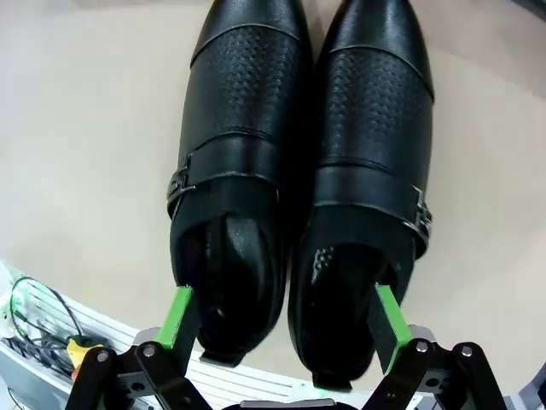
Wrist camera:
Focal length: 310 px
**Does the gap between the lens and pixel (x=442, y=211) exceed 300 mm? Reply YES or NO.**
NO

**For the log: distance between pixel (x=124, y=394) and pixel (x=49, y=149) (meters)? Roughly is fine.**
0.28 m

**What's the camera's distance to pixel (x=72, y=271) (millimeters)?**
296 mm

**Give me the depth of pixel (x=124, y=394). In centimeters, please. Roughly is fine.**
8 cm

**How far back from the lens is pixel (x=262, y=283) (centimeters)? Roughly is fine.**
16 cm

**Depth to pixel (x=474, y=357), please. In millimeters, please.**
82 mm

